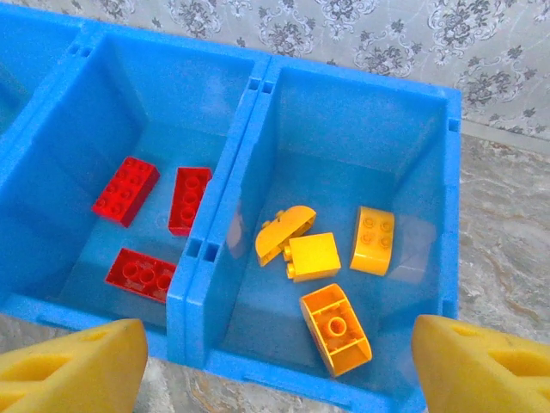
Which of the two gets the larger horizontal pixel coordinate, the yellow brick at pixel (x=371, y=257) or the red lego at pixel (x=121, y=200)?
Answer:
the yellow brick
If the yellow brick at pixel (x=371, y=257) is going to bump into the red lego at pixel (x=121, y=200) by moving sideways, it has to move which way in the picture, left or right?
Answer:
left
